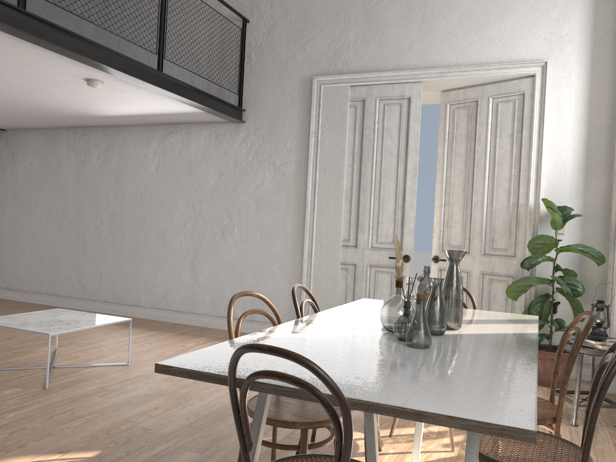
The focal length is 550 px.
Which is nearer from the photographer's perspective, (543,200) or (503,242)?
(543,200)

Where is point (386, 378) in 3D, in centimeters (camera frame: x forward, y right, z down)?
(166, 24, 45)

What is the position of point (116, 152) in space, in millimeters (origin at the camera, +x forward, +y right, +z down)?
(7157, -2514, -1037)

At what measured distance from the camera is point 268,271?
6.25 meters

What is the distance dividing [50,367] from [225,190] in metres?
2.87

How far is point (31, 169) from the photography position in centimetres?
776

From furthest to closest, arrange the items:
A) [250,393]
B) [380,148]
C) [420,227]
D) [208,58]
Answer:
[420,227], [208,58], [380,148], [250,393]

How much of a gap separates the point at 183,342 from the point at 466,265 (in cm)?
303

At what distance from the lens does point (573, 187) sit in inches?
198

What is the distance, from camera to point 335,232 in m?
5.94

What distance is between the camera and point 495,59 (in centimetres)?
533

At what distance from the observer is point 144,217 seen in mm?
6955

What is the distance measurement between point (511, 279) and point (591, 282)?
0.68m

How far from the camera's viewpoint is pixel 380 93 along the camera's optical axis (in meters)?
5.80

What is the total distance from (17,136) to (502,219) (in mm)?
6723

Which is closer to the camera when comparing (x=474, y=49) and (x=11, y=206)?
(x=474, y=49)

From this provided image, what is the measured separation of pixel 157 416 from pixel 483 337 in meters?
2.11

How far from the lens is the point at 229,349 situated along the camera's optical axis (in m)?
1.95

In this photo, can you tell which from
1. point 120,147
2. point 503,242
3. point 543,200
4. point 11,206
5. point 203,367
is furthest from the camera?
point 11,206

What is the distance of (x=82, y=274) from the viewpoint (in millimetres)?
7347

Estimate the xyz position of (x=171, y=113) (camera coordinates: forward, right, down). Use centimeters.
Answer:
(615, -154, -133)

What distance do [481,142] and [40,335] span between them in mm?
4918

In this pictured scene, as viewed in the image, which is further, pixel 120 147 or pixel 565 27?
pixel 120 147
